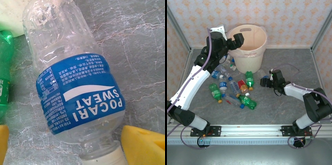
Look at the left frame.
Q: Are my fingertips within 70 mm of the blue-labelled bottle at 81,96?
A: yep
